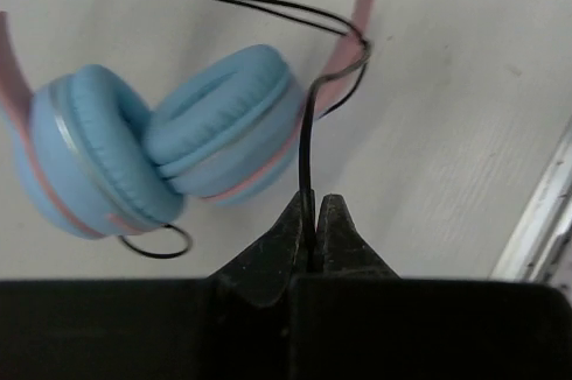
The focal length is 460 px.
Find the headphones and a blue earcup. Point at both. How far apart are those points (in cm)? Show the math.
Headphones: at (109, 166), depth ≈ 19.8 cm
Blue earcup: at (228, 121), depth ≈ 20.6 cm
Gap in the image plane ≈ 5.4 cm
Depth gap = 20.6 - 19.8 = 0.8 cm
Distance = sqrt(gap in the image plane^2 + depth gap^2) = sqrt(5.4^2 + 0.8^2) = 5.5 cm
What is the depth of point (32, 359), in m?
0.03
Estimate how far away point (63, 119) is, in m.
0.19
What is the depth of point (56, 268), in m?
0.36
